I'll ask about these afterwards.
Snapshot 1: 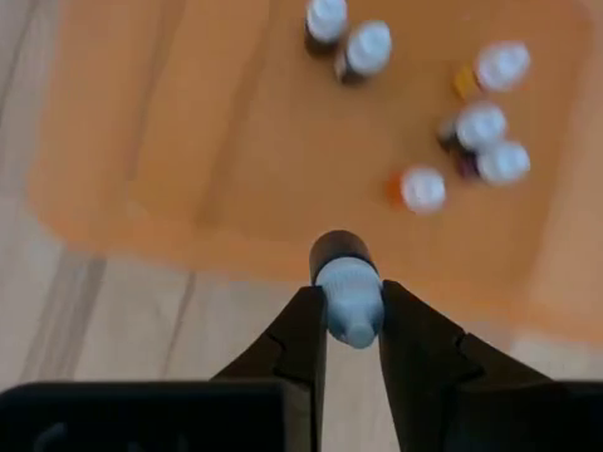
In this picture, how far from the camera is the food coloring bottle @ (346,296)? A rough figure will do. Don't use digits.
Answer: Nine centimetres
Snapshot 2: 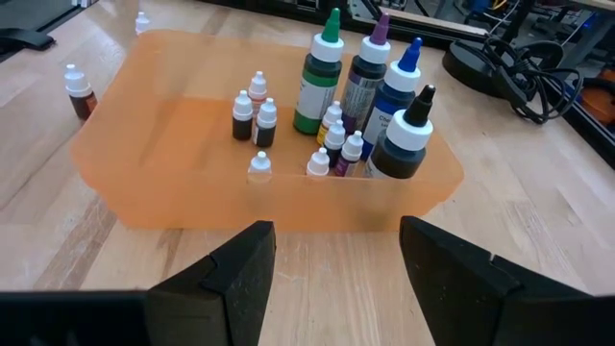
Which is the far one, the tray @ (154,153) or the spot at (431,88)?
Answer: The tray @ (154,153)
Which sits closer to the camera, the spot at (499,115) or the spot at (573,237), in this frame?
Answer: The spot at (573,237)
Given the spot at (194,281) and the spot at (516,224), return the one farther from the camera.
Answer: The spot at (516,224)
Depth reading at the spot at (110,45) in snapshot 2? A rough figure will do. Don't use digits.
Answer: Thirty-eight centimetres
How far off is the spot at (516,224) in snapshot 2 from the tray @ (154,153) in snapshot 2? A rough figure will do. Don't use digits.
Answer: Thirty-four centimetres
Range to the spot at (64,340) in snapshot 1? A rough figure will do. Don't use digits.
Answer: Twenty-two centimetres
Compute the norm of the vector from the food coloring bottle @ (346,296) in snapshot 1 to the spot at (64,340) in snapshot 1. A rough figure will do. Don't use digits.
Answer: Nineteen centimetres
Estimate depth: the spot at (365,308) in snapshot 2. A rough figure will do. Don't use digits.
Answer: Twenty-one centimetres
